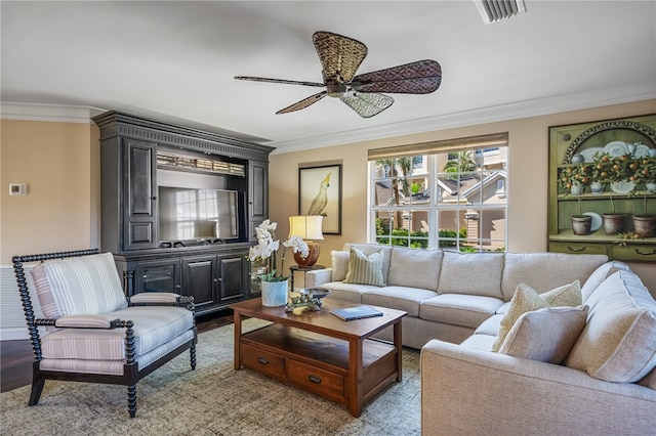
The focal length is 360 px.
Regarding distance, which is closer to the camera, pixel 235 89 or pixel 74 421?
pixel 74 421

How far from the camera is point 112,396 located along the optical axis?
7.98 feet

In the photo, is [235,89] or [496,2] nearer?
[496,2]

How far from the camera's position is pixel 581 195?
11.0 feet

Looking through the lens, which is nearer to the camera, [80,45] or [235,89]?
[80,45]

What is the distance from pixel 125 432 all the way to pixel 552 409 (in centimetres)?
219

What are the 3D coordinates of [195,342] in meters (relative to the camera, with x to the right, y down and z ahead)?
(-1.07, 1.01, 2.87)

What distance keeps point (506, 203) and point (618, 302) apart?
7.98 feet

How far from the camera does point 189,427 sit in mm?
2086

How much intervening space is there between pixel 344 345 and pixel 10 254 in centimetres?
350

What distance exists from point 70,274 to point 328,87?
2196 mm

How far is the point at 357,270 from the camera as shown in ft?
13.0

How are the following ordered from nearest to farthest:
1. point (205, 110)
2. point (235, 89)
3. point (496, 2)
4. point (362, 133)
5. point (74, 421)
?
point (496, 2), point (74, 421), point (235, 89), point (205, 110), point (362, 133)

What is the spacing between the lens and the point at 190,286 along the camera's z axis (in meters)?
4.15

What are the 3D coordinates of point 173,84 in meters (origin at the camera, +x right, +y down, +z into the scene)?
(-1.32, -1.14, 3.04)

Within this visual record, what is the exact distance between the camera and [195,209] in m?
4.51

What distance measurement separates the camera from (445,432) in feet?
5.15

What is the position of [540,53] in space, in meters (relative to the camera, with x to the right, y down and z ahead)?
(1.48, -1.15, 2.48)

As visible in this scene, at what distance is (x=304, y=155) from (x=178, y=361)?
10.9ft

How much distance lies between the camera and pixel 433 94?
3316 mm

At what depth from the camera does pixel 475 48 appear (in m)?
2.41

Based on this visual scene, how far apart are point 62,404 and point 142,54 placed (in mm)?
2407

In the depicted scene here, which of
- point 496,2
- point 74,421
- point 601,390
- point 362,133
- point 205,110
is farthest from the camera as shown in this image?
point 362,133
